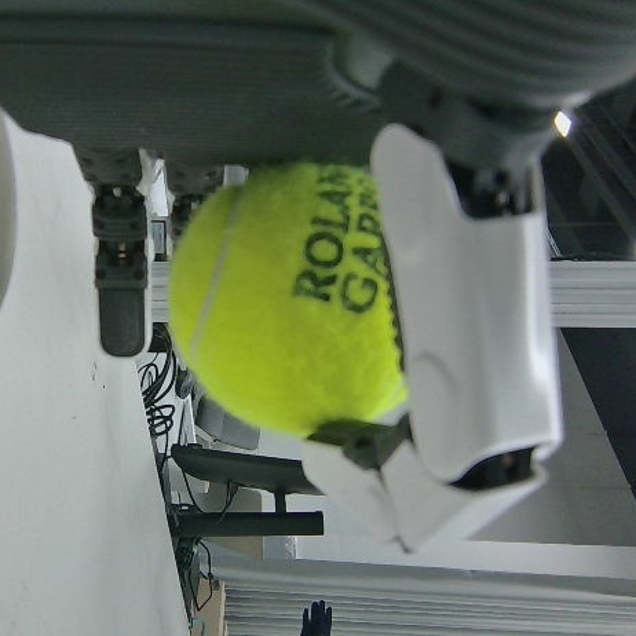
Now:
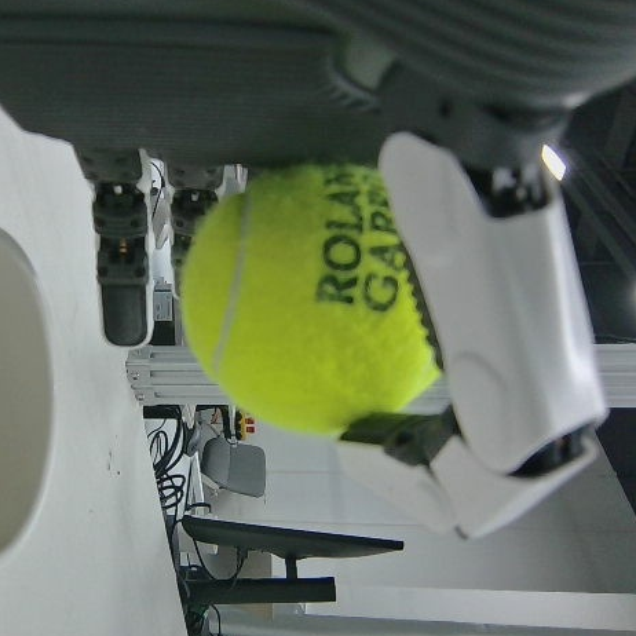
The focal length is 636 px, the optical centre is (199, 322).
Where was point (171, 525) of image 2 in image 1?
[161, 457]
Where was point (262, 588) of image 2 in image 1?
[251, 520]
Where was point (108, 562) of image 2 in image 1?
[92, 473]
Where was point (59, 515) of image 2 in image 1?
[39, 414]
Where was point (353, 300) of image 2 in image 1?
moved
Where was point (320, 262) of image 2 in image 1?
moved
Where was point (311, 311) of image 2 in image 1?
moved
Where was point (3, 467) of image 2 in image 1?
out of view
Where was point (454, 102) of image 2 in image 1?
on the gripper
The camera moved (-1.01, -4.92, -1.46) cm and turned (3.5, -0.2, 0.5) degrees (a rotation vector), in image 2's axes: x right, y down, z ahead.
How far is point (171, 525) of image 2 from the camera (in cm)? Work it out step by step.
Match in image 1: (161, 457)
Lens distortion: small
Without the rotation = (161, 457) rotated by (-3.5, 0.2, -0.5) degrees = (164, 498)
Shift in y = 498 − 525 = -27 px
Pixels from centre = 498 − 322 = 176 px
Depth = (focal length × move down − pixels from centre × move ahead) ÷ shift = (636 × (-4.92) − 176 × (-1.46)) ÷ (-27) = (-3129.12 − (-256.96)) ÷ (-27) = -2872.16 ÷ (-27) = 106.4 cm
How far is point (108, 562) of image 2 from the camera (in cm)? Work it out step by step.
Match in image 1: (92, 473)
Lens distortion: small
Without the rotation = (92, 473) rotated by (-3.5, 0.2, -0.5) degrees = (94, 516)
Shift in y = 516 − 562 = -46 px
Pixels from centre = 516 − 322 = 194 px
Depth = (focal length × move down − pixels from centre × move ahead) ÷ shift = (636 × (-4.92) − 194 × (-1.46)) ÷ (-46) = (-3129.12 − (-283.24)) ÷ (-46) = -2845.88 ÷ (-46) = 61.9 cm
